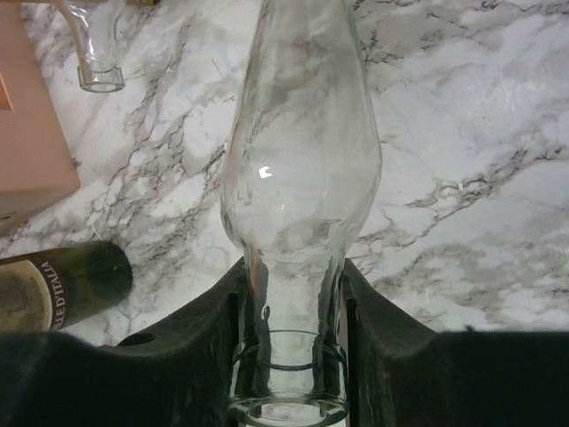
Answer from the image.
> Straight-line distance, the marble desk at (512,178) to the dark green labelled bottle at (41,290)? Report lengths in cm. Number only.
36.6
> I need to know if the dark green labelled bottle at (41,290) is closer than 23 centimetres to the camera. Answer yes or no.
No.
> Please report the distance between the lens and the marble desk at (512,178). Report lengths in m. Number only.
0.236
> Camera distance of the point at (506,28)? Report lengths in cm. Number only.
22.7
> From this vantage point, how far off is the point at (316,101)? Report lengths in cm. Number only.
13.0
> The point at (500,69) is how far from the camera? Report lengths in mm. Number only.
231
